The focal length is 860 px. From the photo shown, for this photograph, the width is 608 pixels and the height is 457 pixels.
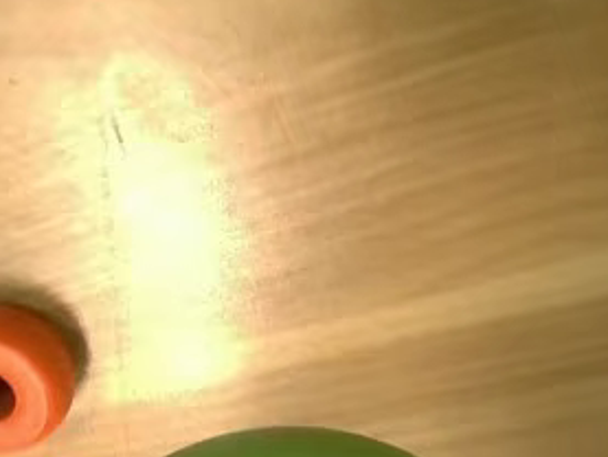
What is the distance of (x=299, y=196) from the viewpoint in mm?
229

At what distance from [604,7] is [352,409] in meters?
0.129

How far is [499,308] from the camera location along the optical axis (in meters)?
0.240

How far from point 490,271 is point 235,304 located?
7.1 cm

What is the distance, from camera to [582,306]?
23.9 centimetres

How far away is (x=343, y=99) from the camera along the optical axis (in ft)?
0.719

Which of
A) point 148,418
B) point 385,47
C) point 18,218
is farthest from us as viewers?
point 148,418

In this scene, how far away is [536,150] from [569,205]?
18 mm

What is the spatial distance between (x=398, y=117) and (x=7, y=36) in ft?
0.331

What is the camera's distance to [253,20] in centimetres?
21.2

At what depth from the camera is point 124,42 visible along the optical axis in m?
0.215

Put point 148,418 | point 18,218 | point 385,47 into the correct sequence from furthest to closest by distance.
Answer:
point 148,418, point 18,218, point 385,47

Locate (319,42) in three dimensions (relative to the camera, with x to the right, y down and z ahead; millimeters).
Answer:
(4, -46, 214)

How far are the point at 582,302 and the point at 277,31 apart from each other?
111mm

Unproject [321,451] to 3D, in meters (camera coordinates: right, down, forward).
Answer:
(0.002, 0.023, 0.088)

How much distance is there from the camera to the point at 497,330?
242mm

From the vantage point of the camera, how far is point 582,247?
0.762 feet

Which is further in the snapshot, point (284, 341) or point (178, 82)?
point (284, 341)

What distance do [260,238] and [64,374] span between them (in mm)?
68

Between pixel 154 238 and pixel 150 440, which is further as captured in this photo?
pixel 150 440

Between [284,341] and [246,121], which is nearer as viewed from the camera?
[246,121]

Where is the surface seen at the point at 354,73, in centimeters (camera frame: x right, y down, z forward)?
(1.3, -3.9, 21.7)

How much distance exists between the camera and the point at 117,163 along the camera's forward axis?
0.227 metres
